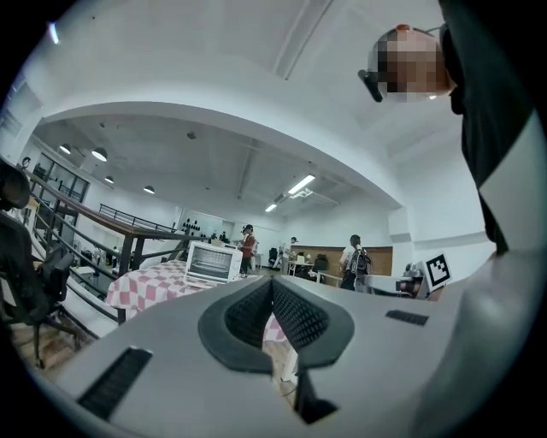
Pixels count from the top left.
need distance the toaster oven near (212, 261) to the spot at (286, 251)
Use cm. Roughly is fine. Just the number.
351
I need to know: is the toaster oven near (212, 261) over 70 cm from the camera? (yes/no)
Yes.
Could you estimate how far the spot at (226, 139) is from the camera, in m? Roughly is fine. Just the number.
2.98
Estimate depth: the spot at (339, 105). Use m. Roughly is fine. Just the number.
1.64
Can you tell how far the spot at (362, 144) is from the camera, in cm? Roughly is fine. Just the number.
168
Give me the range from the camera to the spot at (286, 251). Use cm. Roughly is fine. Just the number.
439
